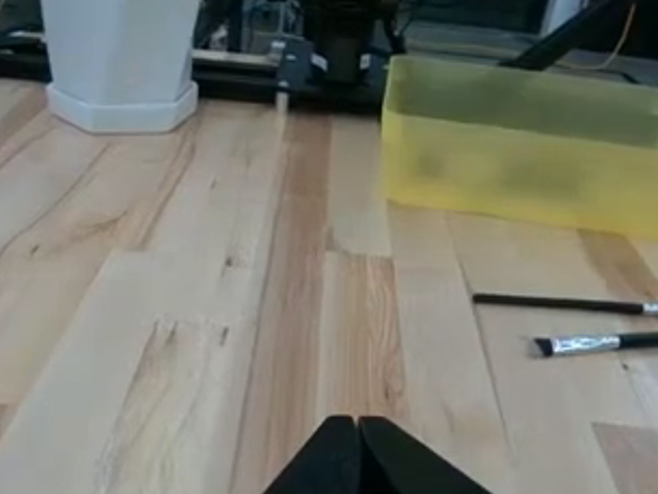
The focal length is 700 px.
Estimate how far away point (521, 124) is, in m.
0.625
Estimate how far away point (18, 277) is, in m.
0.398
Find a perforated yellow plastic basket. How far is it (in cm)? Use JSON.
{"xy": [542, 147], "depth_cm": 48.1}
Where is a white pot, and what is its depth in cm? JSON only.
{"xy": [119, 5], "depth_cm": 53.2}
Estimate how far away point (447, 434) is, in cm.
31.9
